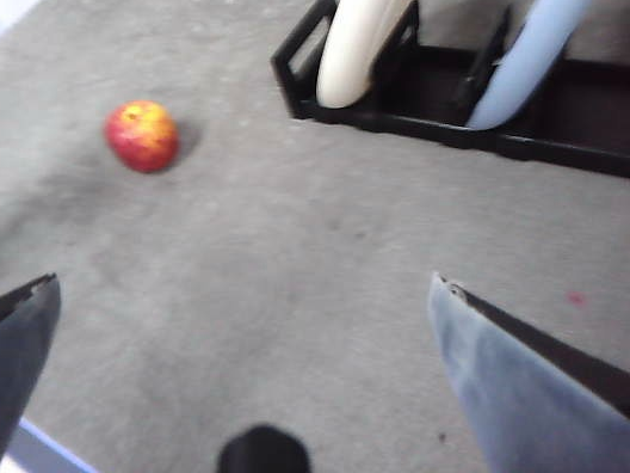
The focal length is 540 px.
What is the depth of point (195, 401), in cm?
40.4
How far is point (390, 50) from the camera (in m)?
0.498
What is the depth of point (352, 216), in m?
0.466
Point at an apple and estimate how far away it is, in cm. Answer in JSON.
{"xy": [141, 131], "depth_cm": 54.4}
